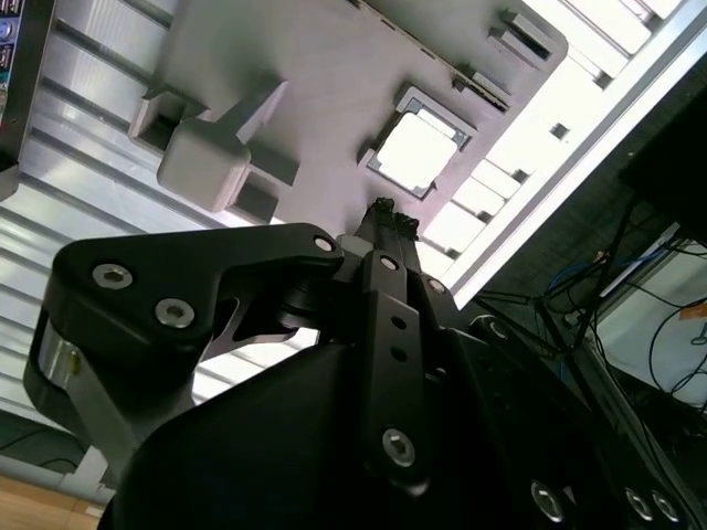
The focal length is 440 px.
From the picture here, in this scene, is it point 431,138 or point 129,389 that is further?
point 431,138

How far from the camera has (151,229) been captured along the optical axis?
1.160 feet

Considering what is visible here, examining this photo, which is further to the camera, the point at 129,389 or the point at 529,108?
the point at 529,108

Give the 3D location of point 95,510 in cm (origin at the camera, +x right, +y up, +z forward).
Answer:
(-47.4, -46.0, 80.3)

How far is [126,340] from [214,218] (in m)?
0.293

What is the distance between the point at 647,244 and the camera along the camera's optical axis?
1256 mm

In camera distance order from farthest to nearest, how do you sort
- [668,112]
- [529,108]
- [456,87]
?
[668,112] > [529,108] > [456,87]

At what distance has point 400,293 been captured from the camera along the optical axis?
0.111m

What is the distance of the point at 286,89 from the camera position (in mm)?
289

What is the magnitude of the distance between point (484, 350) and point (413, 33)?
236mm

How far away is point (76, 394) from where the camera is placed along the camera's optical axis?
7.5cm

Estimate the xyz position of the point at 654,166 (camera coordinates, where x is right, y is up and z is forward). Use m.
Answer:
(0.791, 0.253, 1.131)

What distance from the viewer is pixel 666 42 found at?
276 mm

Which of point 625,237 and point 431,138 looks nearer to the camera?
point 431,138

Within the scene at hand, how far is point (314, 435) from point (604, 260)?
1.350 meters

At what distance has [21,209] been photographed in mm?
344

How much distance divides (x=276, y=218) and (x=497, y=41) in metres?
0.194

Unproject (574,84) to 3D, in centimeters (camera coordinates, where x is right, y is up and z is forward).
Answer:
(14.9, 11.9, 29.0)

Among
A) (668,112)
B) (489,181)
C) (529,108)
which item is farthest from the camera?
(668,112)

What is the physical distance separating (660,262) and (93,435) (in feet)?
4.625

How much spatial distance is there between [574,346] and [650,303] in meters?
0.371

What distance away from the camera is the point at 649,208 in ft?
4.028

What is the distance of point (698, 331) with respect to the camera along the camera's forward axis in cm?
129.6
